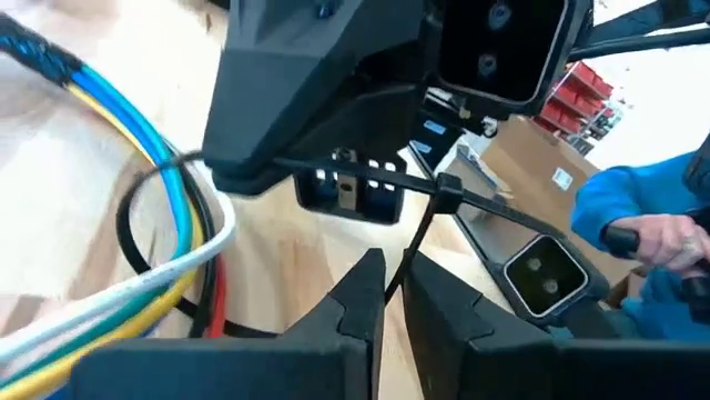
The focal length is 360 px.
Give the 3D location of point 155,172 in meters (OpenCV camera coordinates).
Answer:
(-0.098, -0.015, 0.174)

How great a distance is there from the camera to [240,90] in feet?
0.294

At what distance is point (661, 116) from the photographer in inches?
136.20

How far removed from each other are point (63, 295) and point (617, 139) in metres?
4.647

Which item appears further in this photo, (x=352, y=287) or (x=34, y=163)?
(x=34, y=163)

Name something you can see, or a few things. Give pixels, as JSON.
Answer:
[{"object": "thin black zip tie", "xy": [145, 211]}]

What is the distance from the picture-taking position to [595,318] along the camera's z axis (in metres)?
0.214

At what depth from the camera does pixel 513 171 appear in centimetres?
367.1

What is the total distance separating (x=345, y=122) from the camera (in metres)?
0.121

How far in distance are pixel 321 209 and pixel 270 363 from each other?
0.165 meters

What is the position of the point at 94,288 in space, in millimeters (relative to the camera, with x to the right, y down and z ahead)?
(-89, 29, 120)

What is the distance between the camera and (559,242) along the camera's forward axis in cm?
23.3

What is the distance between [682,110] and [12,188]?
4589 mm

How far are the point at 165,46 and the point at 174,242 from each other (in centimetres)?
21.8

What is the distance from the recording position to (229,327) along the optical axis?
0.134 meters

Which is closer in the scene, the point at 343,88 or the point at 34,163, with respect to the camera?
the point at 343,88

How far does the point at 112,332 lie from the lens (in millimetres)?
108

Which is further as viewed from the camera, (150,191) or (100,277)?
(150,191)
